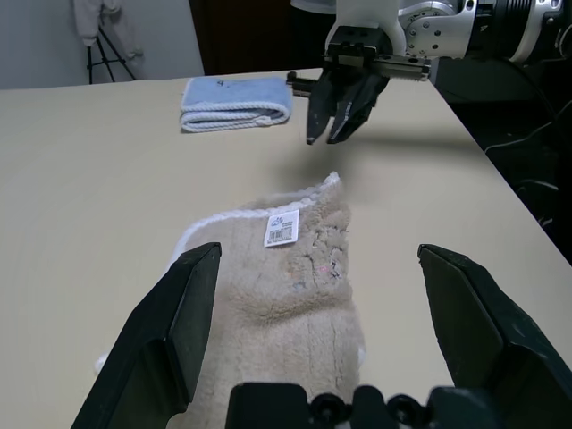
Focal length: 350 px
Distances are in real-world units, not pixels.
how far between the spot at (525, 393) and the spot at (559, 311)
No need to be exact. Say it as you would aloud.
Eight inches
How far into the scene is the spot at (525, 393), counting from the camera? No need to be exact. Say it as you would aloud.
Three inches
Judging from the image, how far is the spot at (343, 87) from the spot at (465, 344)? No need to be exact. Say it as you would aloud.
Ten inches
